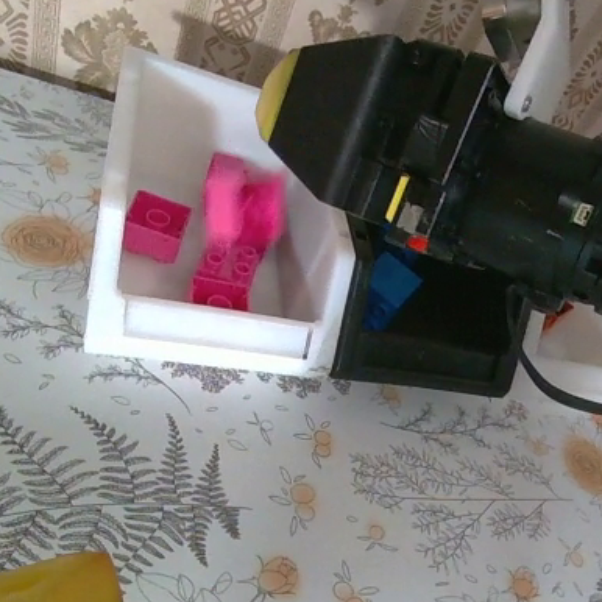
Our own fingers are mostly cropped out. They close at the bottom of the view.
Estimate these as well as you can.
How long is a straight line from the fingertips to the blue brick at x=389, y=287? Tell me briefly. My estimate: 29.9 cm.
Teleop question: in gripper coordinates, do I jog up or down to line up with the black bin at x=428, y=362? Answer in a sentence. For pointing at the black bin at x=428, y=362, the required vertical shift in the gripper's own frame is down.
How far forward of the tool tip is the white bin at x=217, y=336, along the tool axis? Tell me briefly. 20.2 cm ahead.
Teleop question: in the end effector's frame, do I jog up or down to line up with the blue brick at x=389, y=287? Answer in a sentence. You'd move down.
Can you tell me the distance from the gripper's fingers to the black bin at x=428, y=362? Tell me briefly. Estimated at 26.1 cm.
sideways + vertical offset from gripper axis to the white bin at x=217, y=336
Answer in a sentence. Move the gripper 8.5 cm left and 4.9 cm down.
